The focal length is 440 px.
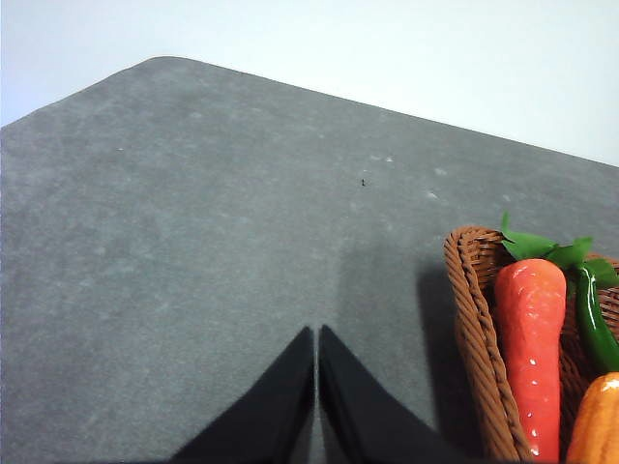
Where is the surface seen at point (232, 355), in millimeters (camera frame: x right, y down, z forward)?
(-54, 74, 264)

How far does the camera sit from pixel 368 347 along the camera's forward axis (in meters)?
0.292

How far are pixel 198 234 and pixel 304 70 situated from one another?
465mm

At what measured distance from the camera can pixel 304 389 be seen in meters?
0.092

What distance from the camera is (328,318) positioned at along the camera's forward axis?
12.07 inches

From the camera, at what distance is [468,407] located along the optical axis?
0.881 ft

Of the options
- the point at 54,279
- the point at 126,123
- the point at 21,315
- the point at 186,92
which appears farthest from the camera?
the point at 186,92

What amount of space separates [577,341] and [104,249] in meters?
0.335

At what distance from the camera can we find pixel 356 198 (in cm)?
45.9

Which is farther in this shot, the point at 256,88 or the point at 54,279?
the point at 256,88

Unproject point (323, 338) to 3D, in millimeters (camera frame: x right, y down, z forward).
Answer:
(0, 30, 124)

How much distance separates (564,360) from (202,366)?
0.242 metres

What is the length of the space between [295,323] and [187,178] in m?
0.202

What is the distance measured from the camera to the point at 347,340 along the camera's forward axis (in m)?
0.294

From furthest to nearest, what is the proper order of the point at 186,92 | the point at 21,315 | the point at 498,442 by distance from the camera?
the point at 186,92
the point at 21,315
the point at 498,442

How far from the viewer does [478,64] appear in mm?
689

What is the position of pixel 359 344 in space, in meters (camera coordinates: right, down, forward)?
(0.025, 0.075, 0.292)

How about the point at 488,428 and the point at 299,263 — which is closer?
the point at 488,428

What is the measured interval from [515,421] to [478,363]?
1.34 inches

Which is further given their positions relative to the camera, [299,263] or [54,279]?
[299,263]

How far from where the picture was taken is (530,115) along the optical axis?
0.721 metres

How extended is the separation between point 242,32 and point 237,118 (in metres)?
0.222

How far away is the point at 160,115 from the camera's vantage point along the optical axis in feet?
1.719
